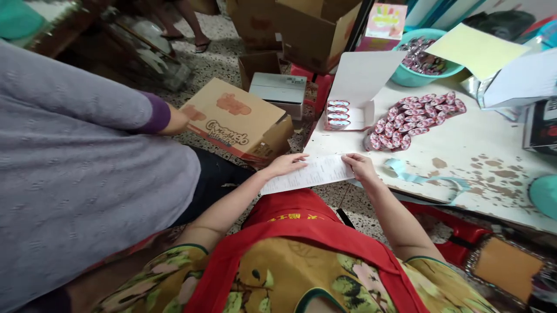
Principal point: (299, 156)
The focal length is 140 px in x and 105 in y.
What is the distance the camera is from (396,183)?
58.2 centimetres

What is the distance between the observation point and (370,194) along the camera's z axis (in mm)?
356

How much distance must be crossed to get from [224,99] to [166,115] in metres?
0.401

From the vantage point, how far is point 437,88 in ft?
2.019

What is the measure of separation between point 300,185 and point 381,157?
0.415m

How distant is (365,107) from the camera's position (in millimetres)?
612

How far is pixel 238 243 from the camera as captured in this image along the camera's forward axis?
0.550 ft

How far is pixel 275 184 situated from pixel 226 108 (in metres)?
0.462

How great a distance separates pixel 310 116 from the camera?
1256 millimetres

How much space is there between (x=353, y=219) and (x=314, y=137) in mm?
1082

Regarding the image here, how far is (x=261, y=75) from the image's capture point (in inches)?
31.07

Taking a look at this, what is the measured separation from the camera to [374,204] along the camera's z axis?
1.125 feet

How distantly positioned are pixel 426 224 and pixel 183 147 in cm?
183.6

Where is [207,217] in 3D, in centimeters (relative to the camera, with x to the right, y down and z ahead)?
(-19.7, 17.4, 29.2)

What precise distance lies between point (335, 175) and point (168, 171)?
40.2 centimetres

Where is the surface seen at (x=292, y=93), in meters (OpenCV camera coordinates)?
(-0.037, -0.479, 0.786)

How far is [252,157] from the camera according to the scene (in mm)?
653

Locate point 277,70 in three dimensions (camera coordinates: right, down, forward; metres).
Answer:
(-0.171, -0.907, 1.089)
